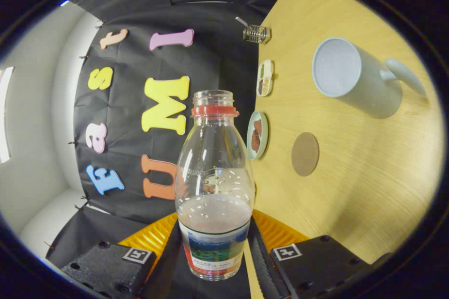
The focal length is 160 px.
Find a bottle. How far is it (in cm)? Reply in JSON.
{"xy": [215, 182], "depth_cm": 9.6}
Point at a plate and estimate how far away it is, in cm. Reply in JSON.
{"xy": [264, 70], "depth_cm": 56.6}
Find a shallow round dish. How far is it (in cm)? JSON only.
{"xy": [258, 115], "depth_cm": 58.9}
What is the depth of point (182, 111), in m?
0.824
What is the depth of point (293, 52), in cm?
33.4
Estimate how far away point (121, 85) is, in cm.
83.6
